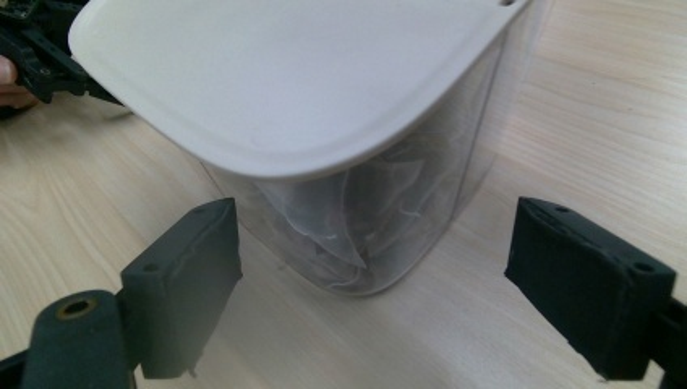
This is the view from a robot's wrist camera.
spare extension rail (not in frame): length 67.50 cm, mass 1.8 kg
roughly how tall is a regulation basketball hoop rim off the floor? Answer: About 3.05 m (10 ft)
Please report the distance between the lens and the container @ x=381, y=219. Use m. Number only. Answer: 0.126
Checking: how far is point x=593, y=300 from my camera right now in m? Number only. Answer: 0.070
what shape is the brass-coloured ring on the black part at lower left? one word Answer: Round
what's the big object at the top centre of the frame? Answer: Clear plastic container with white lid
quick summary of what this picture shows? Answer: A clear bin with a white lid and filmy plastic inside sits on a light wood-grain surface, between two black gripper fingers.
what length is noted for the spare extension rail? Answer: The spare extension rail is listed as 67.50 cm long.
